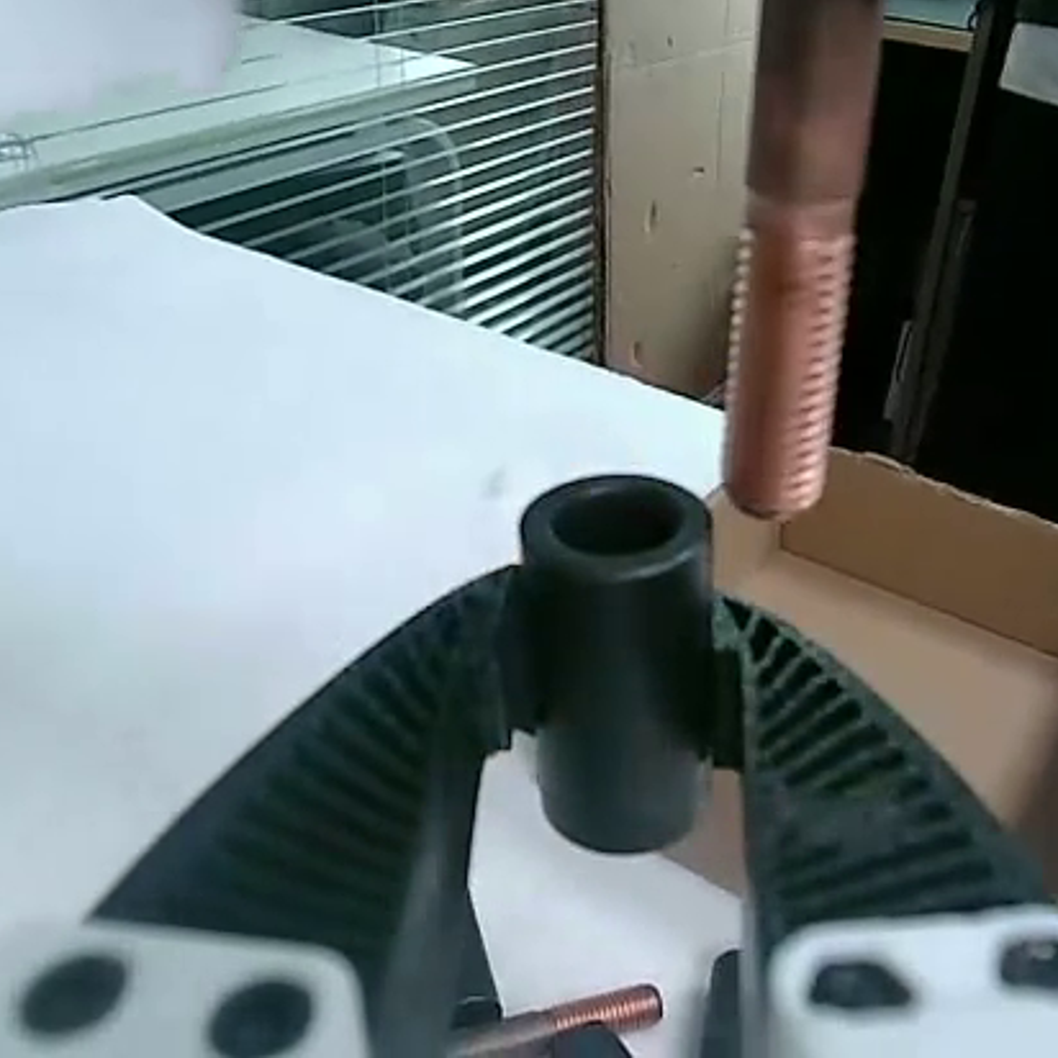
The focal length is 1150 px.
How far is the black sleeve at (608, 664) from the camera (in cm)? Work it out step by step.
True size ≈ 4.4 cm
Opposite edges: (599, 476), (617, 853)
Size in pixels = √((617 - 599)² + (853 - 476)²) = 377 px
Depth = focal length × true size / size in pixels = 1150 × 4.4 / 377 = 13.4 cm
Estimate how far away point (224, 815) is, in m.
0.093
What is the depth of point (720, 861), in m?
0.309
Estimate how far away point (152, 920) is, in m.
0.082
